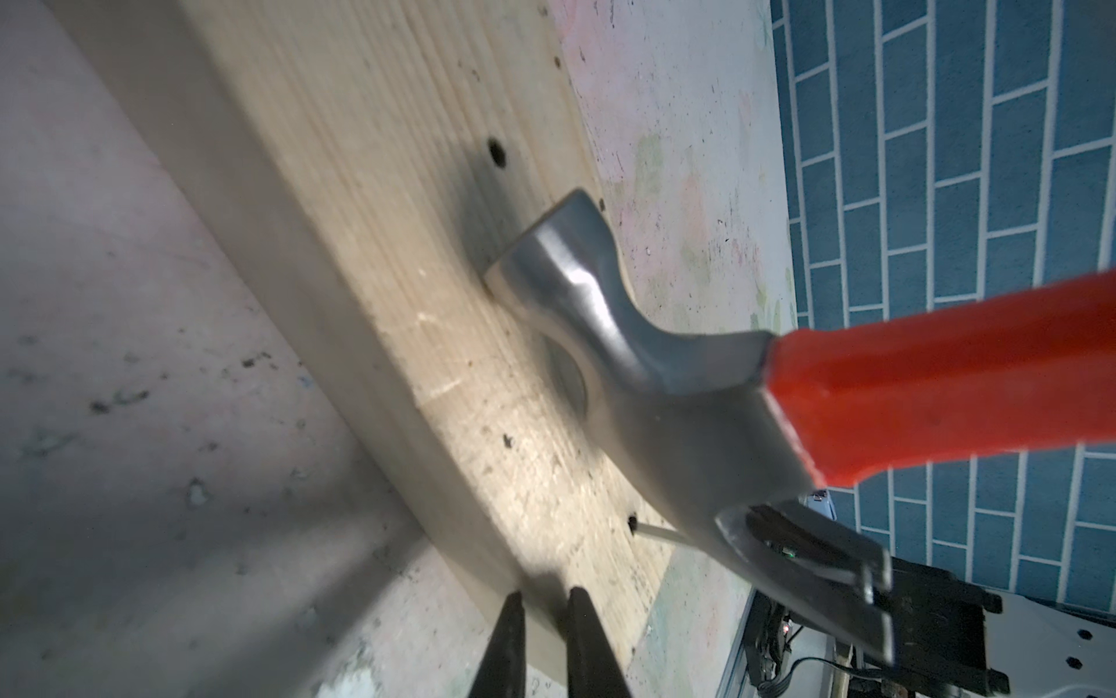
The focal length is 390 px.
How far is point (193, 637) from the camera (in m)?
0.075
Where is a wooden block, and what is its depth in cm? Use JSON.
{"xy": [366, 139], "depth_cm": 6.2}
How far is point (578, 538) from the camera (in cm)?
9.7
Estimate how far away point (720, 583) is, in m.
0.293
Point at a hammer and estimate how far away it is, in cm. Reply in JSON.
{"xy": [881, 384], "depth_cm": 5.5}
